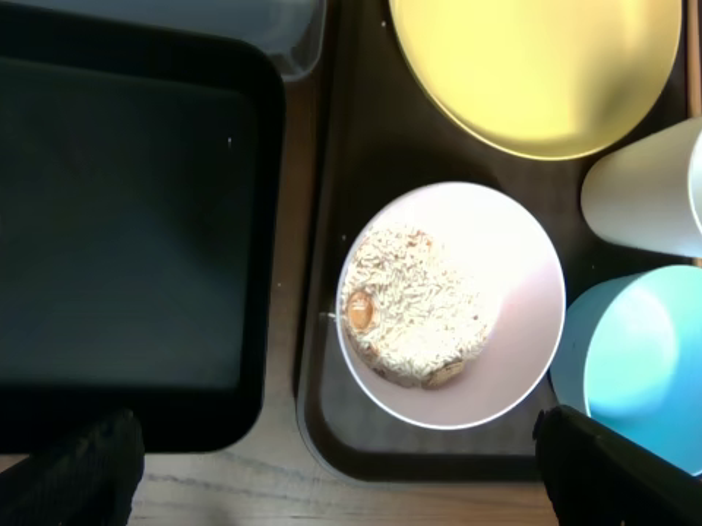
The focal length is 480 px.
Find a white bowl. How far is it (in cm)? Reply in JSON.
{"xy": [490, 234], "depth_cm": 26.0}
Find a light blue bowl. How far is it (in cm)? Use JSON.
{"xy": [657, 366], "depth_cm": 30.3}
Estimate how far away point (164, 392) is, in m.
0.245
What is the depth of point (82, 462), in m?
0.079
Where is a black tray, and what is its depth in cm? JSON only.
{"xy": [75, 133], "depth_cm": 23.2}
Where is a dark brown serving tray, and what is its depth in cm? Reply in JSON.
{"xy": [399, 148], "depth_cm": 26.8}
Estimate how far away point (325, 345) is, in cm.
26.2
